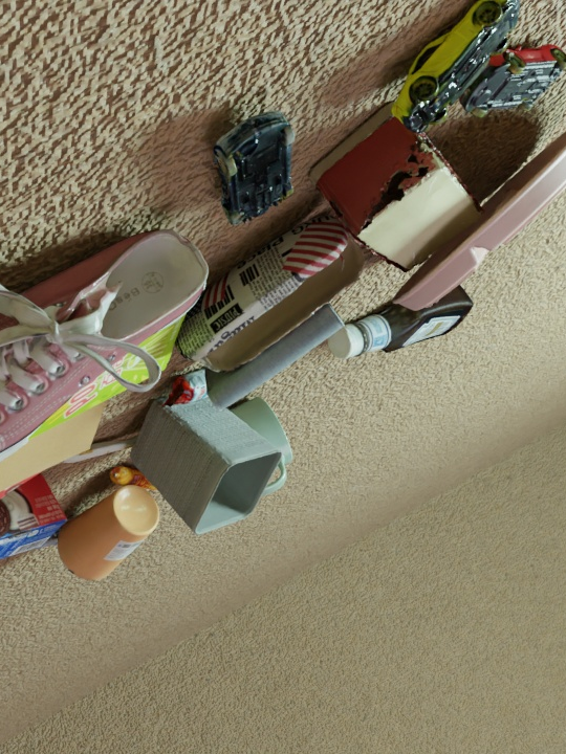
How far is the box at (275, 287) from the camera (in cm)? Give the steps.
Opposite edges: (183, 356), (351, 236)
Real size ≈ 16.4 cm
Size in the image = √((351 − 183)² + (356 − 236)²) = 206 px
Focal length ≈ 960 px
Distance = focal length × real size ÷ size in the image = 960 × 16.4 ÷ 206 = 76.4 cm
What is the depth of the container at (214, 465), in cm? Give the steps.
Opposite edges: (145, 418), (256, 506)
Real size ≈ 13.9 cm
Size in the image = √((256 − 145)² + (506 − 418)²) = 142 px
Distance = focal length × real size ÷ size in the image = 960 × 13.9 ÷ 142 = 94.0 cm
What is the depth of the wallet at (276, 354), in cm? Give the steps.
Opposite edges: (207, 395), (340, 319)
Real size ≈ 13.6 cm
Size in the image = √((340 − 207)² + (395 − 319)²) = 153 px
Distance = focal length × real size ÷ size in the image = 960 × 13.6 ÷ 153 = 85.3 cm
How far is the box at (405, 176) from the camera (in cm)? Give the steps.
Opposite edges: (348, 135), (439, 248)
Real size ≈ 11.2 cm
Size in the image = √((439 − 348)² + (248 − 135)²) = 145 px
Distance = focal length × real size ÷ size in the image = 960 × 11.2 ÷ 145 = 74.2 cm
